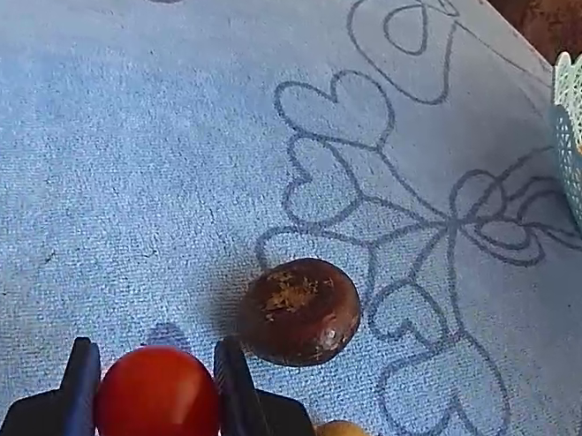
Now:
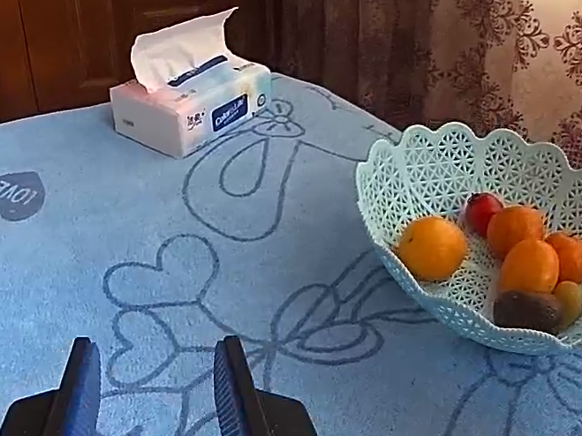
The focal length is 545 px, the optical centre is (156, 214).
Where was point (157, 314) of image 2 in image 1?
[337, 150]
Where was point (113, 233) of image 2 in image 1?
[277, 46]
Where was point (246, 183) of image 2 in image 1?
[411, 42]
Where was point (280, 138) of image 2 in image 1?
[436, 10]
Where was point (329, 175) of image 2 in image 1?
[486, 65]
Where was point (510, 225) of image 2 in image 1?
out of view
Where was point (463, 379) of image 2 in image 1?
out of view
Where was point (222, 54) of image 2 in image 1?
out of view
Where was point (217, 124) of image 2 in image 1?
out of view
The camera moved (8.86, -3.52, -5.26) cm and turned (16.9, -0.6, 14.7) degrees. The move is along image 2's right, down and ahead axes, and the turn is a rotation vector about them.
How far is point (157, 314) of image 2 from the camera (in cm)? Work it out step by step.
Match in image 1: (337, 150)
Lens distortion: too large to triangulate
Estimated depth ~ 30.9 cm
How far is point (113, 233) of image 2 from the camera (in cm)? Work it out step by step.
Match in image 1: (277, 46)
Lens distortion: too large to triangulate
Estimated depth ~ 37.6 cm
